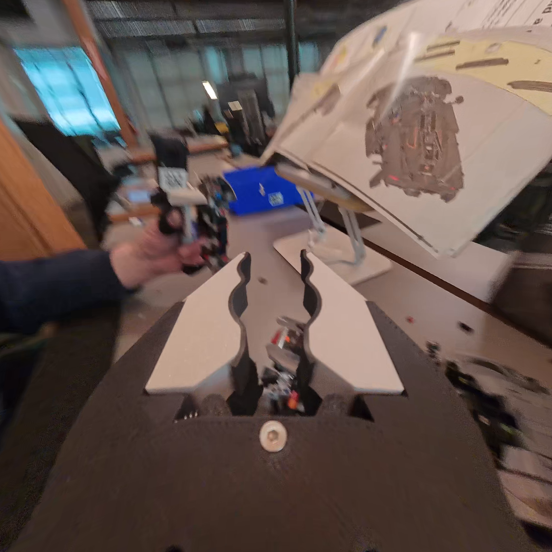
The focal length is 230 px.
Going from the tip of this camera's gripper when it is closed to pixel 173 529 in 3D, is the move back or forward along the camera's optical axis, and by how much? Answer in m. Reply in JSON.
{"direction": "back", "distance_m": 0.115}

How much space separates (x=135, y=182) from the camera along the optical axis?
4.093 feet

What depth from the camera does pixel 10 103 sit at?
3.372 metres

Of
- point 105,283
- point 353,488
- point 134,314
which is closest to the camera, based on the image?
point 353,488

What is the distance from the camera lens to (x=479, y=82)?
0.749 ft

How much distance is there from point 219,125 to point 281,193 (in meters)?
5.003

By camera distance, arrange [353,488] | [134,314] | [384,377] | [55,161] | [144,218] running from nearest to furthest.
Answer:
[353,488]
[384,377]
[134,314]
[144,218]
[55,161]

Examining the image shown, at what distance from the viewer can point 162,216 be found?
0.299m

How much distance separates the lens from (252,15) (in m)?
4.817

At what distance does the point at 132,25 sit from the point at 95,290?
21.506 feet

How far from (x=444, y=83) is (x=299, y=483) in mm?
358

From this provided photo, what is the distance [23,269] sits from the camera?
0.376 metres

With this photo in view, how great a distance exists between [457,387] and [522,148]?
231mm

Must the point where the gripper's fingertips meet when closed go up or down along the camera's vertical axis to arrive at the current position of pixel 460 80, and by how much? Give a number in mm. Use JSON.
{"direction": "up", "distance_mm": 185}

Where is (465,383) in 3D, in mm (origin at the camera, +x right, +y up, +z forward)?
(173, -98, 212)

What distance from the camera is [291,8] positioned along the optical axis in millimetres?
895

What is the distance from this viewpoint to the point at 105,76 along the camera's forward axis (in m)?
3.643

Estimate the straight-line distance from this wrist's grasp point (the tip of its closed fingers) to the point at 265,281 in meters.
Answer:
0.297

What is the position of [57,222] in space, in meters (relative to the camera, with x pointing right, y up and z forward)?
(-0.685, 0.168, 0.725)

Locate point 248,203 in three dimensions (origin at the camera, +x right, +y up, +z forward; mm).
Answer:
(-86, 226, 728)

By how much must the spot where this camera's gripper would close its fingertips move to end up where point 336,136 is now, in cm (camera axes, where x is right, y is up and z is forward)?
(8.6, 18.4, 17.7)

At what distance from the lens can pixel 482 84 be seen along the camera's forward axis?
0.227 metres

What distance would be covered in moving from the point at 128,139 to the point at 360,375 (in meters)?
5.323

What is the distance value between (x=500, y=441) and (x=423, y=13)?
0.519m

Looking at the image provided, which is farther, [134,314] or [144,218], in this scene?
[144,218]

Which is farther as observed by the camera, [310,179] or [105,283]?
[105,283]

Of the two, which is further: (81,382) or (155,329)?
(81,382)
